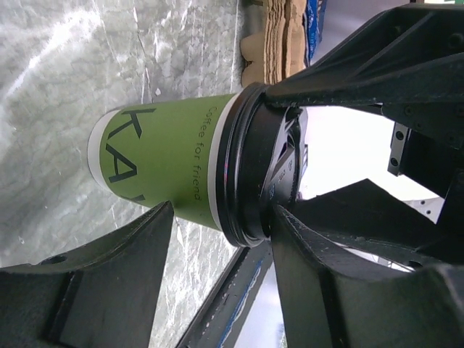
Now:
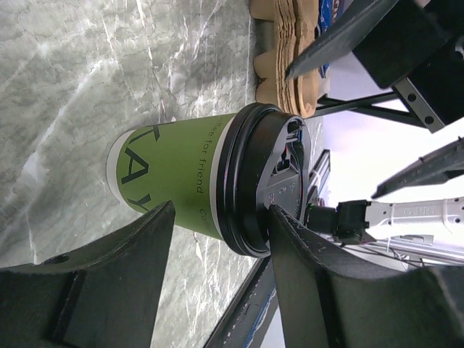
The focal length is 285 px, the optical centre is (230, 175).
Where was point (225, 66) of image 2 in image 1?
[212, 43]
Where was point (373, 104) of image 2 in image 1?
hidden
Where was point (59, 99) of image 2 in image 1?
[30, 48]
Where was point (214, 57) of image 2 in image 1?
[201, 32]
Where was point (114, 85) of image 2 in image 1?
[95, 43]
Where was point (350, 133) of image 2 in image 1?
[328, 128]
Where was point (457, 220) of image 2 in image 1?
[428, 212]
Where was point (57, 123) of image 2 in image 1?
[27, 75]
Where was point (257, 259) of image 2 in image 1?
[237, 249]
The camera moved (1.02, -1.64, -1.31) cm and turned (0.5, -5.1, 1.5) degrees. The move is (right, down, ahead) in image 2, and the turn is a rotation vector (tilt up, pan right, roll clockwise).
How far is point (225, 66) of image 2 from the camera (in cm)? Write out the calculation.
Match in image 1: (212, 43)
Lens distortion: small
With the camera's turn undone = (212, 43) rotated by (-0.5, 5.1, -1.5) degrees = (234, 46)
Parallax in y = 46 - 66 = -20 px
Pixels from centre = 46 - 175 = -129 px
Depth = (focal length * move down - pixels from centre * move ahead) / parallax = (285 * (-1.64) - (-129) * (-1.31)) / (-20) = (-467.4 - 168.99) / (-20) = -636.39 / (-20) = 31.8 cm
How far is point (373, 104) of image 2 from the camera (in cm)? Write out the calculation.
Match in image 1: hidden, so can't triangulate
Estimated depth ~ 53.9 cm
